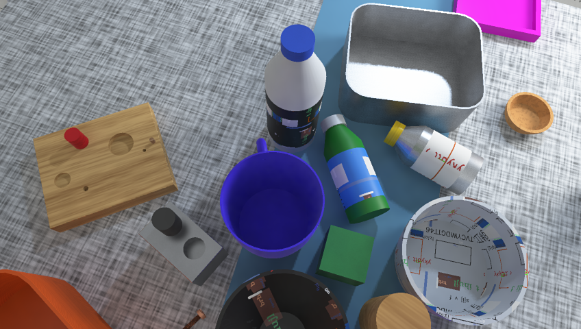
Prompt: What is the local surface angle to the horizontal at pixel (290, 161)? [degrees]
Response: 89°

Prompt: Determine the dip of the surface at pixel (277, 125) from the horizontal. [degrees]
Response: 90°

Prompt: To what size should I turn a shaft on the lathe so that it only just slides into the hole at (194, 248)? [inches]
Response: 0.9 inches

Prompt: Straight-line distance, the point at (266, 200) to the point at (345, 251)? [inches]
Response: 4.5 inches

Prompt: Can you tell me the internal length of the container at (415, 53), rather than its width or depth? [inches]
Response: 6.4 inches

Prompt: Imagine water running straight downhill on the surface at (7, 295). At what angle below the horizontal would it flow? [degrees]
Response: 89°

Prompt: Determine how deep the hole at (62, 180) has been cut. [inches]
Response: 0.2 inches

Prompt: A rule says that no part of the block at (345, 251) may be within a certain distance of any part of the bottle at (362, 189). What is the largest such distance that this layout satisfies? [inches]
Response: 0.6 inches

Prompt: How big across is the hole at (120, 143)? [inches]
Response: 1.2 inches

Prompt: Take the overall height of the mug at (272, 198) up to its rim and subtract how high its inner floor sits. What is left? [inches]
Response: 3.8 inches

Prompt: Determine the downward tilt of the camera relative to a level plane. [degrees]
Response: 69°

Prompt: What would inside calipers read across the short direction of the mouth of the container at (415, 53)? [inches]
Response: 5.4 inches

